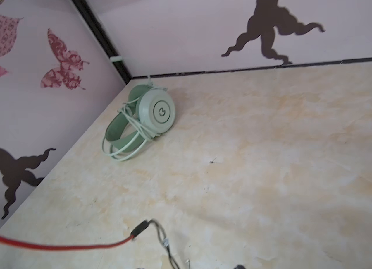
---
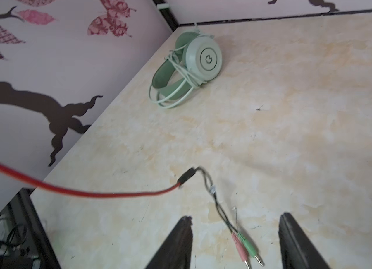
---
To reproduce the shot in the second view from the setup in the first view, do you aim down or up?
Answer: down
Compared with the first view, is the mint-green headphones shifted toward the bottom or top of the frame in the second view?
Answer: top
